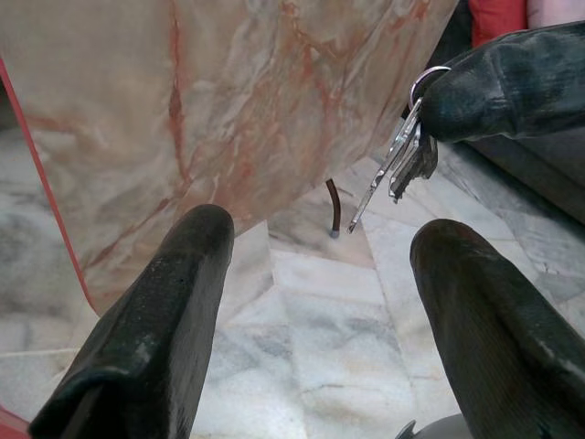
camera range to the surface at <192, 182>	51.4 cm.
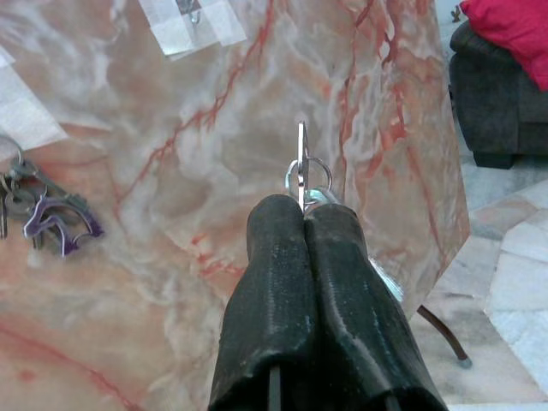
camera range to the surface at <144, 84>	33.5 cm.
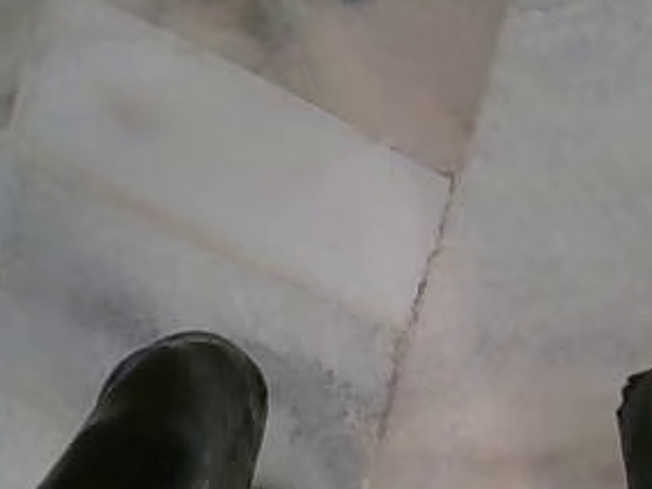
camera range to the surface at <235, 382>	9.4 cm.
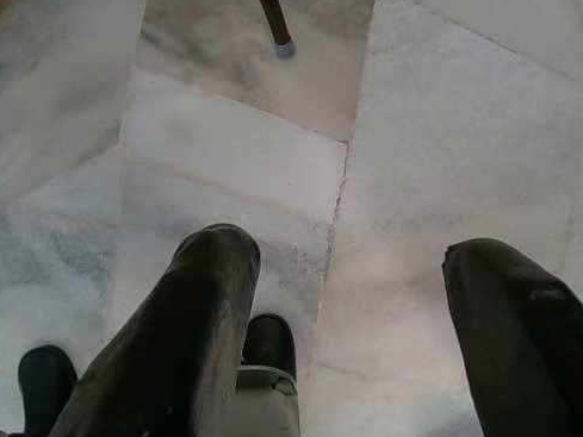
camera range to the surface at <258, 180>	67.0 cm.
